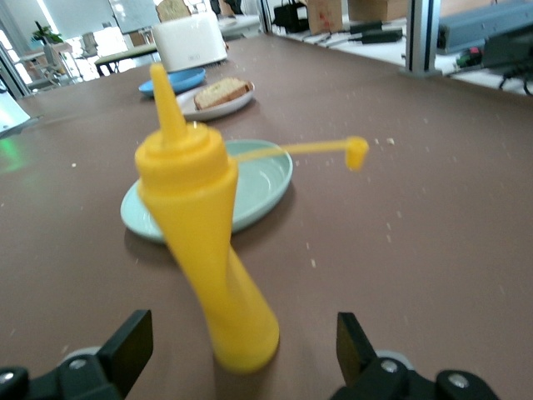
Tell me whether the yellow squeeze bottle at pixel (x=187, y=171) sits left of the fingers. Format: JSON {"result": true}
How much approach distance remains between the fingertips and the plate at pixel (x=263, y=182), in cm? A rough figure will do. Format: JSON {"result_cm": 22}
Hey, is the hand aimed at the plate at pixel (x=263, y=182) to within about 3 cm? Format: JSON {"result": false}
